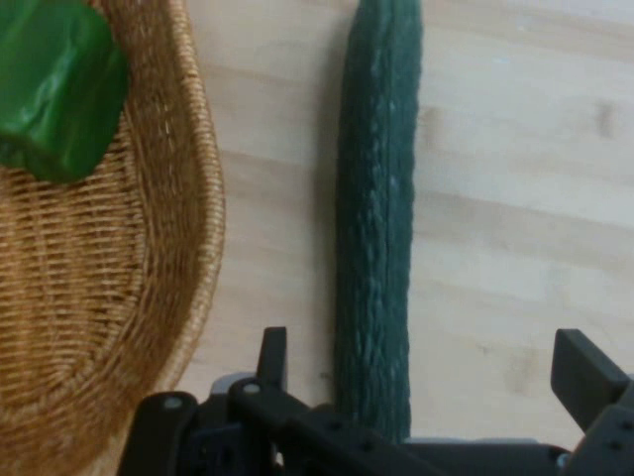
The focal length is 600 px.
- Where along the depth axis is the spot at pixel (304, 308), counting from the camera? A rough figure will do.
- about 31 centimeters
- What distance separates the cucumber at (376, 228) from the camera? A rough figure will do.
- about 28 centimeters
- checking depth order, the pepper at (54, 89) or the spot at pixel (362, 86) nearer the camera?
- the pepper at (54, 89)
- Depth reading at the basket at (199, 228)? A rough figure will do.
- about 25 centimeters
